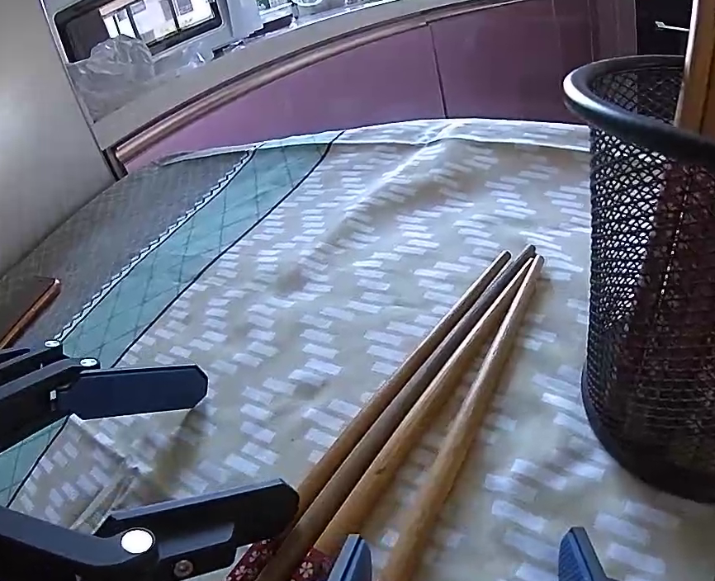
Which is nearest the camera out of the spot at <569, 257> and the spot at <703, 427>? Answer: the spot at <703, 427>
Between the spot at <357, 445> and the spot at <569, 257>, what's the distance (m)? Answer: roughly 0.123m
Which has the lower depth value, the spot at <229, 464> or the spot at <82, 132>? Answer: the spot at <229, 464>
Which lies at a shorter distance from the camera: the spot at <357, 445> or the spot at <703, 116>? Answer: the spot at <703, 116>
How far from the camera would you say the spot at <82, 342> is (m)? Answer: roughly 0.286m
If you measured straight from the spot at <82, 132> to the spot at <703, 116> with a ruler, what would you get (m)? Answer: roughly 0.591m
